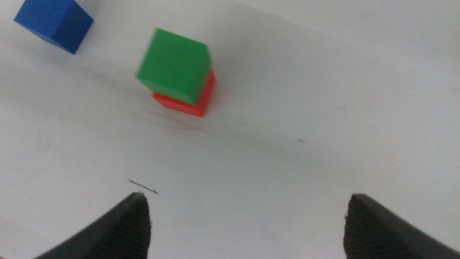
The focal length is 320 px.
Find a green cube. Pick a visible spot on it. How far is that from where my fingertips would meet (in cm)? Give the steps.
Where the fingertips would meet: pixel (248, 215), depth ≈ 11.9 cm
Green cube: pixel (176, 64), depth ≈ 30.4 cm
Ahead = object depth - fingertip depth = 30.4 - 11.9 = 18.5 cm
Right of the fingertips ≈ -5.7 cm
Down from the fingertips ≈ -9.2 cm
Distance = √(ahead² + right² + down²) = √(18.5² + (-5.7)² + (-9.2)²) = 21.4 cm
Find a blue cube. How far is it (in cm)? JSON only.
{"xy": [58, 21], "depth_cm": 37.4}
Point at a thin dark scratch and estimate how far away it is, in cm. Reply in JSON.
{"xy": [130, 180], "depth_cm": 39.0}
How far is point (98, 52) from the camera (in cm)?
41.8
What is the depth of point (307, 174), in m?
0.374
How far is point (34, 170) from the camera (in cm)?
40.2
